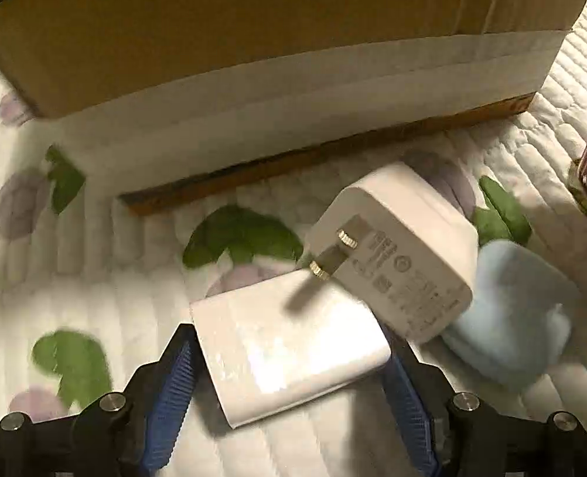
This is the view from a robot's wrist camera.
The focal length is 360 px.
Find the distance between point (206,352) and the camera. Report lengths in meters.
0.097 meters
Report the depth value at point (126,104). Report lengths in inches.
3.7 inches
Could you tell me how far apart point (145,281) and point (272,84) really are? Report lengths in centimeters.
9.2 centimeters
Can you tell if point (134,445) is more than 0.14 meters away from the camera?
No
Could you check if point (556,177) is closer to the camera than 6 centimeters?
No
